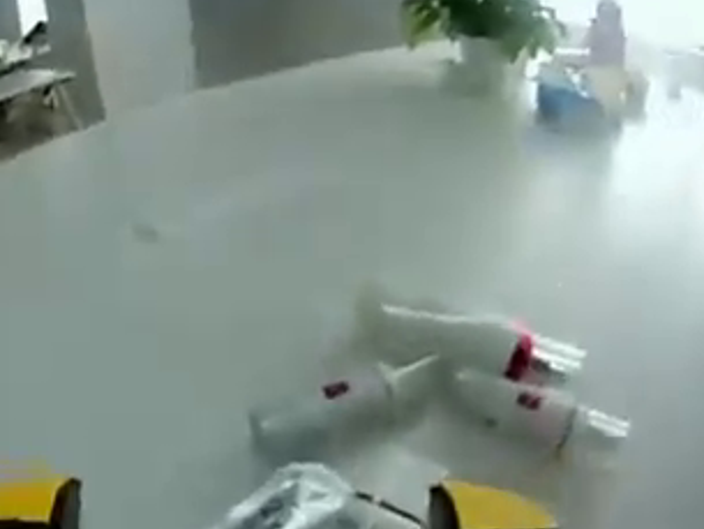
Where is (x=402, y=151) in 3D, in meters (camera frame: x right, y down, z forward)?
(0.077, -0.162, 0.695)

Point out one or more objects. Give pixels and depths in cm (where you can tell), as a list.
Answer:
- small white tube (333,407): 26.9 cm
- white tabletop (190,285): 41.6 cm
- potted plant (481,8): 96.0 cm
- red band (520,352)

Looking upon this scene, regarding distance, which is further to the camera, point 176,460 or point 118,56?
point 118,56

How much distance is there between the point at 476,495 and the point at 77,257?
482 millimetres

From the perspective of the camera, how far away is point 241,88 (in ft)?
3.60

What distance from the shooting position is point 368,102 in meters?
0.94

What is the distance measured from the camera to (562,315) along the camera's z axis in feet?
1.25

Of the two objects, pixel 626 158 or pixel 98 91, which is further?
pixel 98 91

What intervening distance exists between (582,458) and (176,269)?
37.5cm

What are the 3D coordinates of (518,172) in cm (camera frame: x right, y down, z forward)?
(23.0, -12.3, 63.4)

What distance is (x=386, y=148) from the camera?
0.70 meters

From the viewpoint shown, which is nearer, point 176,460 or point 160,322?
point 176,460

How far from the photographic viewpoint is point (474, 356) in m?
0.30

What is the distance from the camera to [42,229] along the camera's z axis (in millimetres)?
514

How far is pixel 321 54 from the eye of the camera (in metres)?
2.77

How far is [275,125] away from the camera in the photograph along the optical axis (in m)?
0.81

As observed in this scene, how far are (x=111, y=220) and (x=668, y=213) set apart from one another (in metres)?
0.70

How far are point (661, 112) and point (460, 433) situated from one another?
111.2 cm
